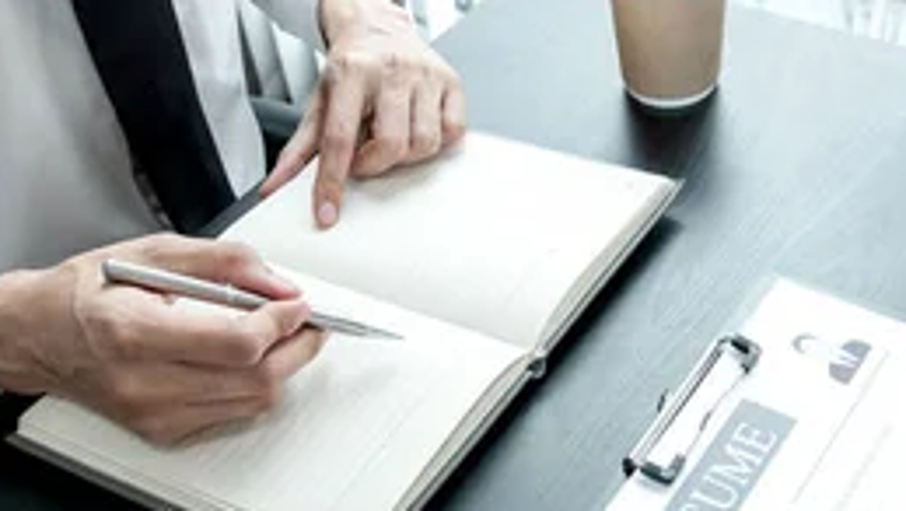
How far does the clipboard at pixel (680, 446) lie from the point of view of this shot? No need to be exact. Somewhere near 62 cm.
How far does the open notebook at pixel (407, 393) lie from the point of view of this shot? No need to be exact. Somewhere near 63 cm.
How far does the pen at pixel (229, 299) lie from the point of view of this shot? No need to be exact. Somewhere near 63 cm.
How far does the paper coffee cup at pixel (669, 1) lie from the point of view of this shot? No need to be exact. Somewhere near 74 cm.
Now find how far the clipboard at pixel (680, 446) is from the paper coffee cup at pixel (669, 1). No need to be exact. ~24 cm
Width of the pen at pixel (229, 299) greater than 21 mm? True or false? false
